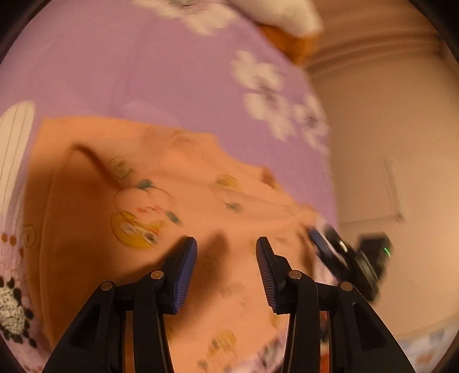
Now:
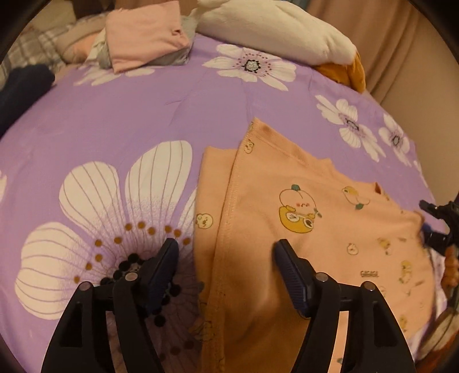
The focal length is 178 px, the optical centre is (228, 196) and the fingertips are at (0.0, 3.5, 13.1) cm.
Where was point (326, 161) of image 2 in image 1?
[206, 137]
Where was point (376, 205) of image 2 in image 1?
[255, 203]
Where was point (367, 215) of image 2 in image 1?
[240, 216]
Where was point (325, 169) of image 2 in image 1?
[201, 148]
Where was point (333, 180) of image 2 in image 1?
[208, 165]
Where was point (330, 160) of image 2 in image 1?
[213, 135]
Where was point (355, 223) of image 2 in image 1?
[219, 228]
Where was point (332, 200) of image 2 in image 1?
[196, 196]
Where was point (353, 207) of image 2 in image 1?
[223, 206]
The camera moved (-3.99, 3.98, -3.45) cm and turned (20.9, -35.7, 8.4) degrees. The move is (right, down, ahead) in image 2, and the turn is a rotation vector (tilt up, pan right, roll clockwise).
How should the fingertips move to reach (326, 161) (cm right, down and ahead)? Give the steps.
In image 1: (206, 137)
Lens distortion: too large to triangulate
Estimated depth ≈ 18.7 cm
Right of the camera ≈ 11.7 cm
Down from the camera ≈ -4.2 cm
From the fingertips = (right, down, depth) - fingertips = (11.7, -4.2, 18.7) - (0.0, 3.5, 13.1) = (11.7, -7.7, 5.6) cm
Between the fingers? no
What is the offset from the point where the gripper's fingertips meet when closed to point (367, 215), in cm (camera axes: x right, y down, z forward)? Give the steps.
In image 1: (240, 216)
Lens distortion: too large to triangulate
Estimated depth ≈ 15.2 cm
Right of the camera ≈ 15.5 cm
Down from the camera ≈ 2.0 cm
From the fingertips = (right, down, depth) - fingertips = (15.5, 2.0, 15.2) - (0.0, 3.5, 13.1) = (15.5, -1.5, 2.1) cm
Between the fingers? no
